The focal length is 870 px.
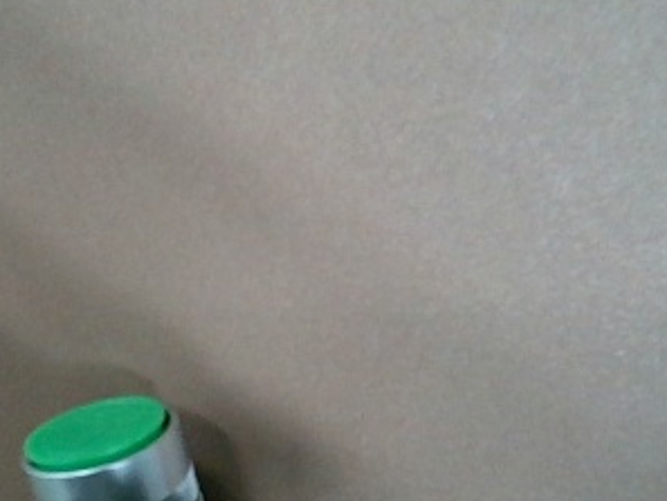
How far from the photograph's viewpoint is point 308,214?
147mm

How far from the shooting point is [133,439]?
13.3 cm

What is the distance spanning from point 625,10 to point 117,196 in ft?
0.28

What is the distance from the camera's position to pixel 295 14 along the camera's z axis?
0.461 ft

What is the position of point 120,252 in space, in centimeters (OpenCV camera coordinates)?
(-3.6, 0.0, 14.6)

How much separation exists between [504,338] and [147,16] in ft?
0.26

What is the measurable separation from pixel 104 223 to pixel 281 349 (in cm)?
3.7

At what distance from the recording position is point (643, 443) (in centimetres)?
15.7

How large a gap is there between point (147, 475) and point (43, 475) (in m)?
0.02

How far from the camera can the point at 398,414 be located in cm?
15.4

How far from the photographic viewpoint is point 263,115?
0.14 metres

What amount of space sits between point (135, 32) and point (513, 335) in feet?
0.26

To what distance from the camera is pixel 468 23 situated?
14.2 centimetres

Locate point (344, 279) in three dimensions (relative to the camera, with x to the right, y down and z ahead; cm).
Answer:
(0.2, 0.5, 14.9)

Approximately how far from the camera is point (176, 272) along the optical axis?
0.482 ft

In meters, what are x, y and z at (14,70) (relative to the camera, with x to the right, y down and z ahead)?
(-0.052, -0.030, 0.139)

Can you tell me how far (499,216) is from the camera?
5.84 inches

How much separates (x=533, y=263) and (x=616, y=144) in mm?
23
